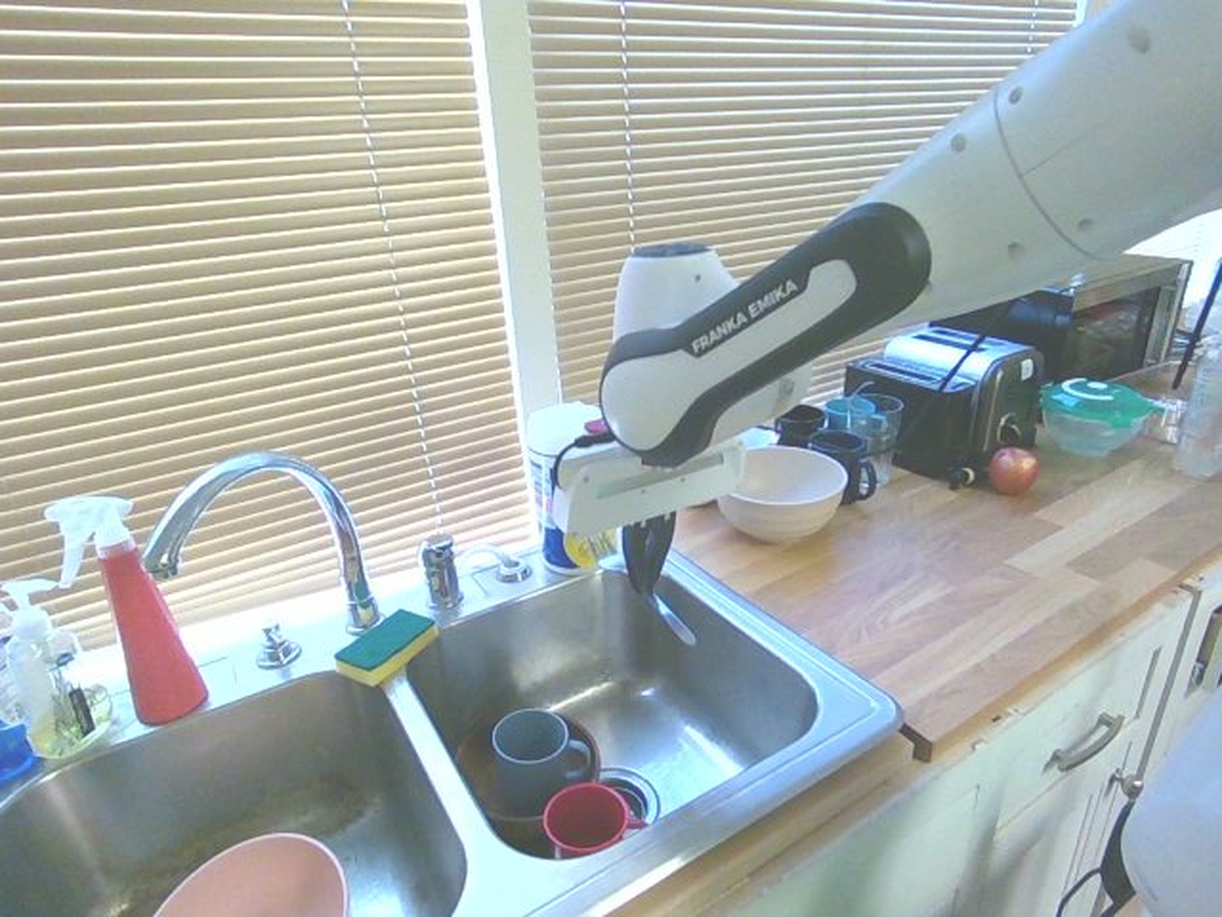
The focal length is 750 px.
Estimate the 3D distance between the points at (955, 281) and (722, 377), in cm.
14.3
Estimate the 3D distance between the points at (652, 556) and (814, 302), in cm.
39.4
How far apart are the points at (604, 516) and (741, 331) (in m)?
0.282
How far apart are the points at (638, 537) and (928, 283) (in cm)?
40.5
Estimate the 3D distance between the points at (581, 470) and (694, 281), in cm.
18.8
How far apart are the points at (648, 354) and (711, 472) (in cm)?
25.6
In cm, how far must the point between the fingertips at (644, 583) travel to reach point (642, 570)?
3.2
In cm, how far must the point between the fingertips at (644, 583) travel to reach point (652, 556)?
4.0
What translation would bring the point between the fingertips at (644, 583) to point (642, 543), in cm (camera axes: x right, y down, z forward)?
-0.4, -4.7, -4.3
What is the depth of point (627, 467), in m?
0.682
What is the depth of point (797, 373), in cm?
57.6
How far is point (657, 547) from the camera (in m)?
0.760
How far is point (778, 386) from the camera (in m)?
0.564
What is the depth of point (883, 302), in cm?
40.8
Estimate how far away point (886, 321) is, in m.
0.426
